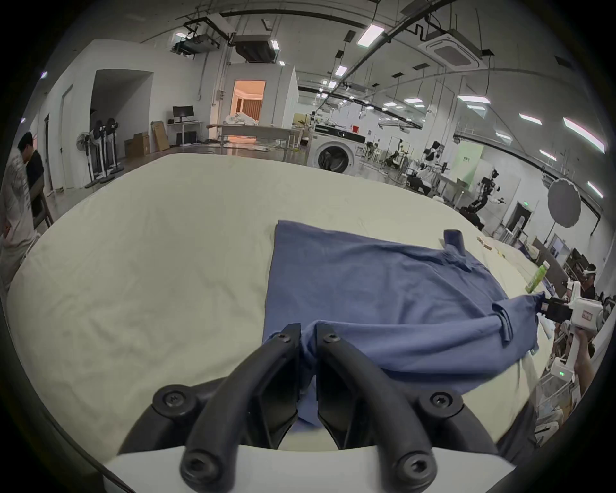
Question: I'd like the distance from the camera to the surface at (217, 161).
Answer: Around 74.2 centimetres.

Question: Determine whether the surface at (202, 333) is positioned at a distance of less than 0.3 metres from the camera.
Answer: yes

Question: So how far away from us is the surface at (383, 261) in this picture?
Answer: The camera is 34.4 centimetres from the surface at (383, 261).

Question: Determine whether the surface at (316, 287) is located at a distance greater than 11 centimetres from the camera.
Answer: yes

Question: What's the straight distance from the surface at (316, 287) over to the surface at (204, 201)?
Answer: Estimated: 36.2 centimetres.

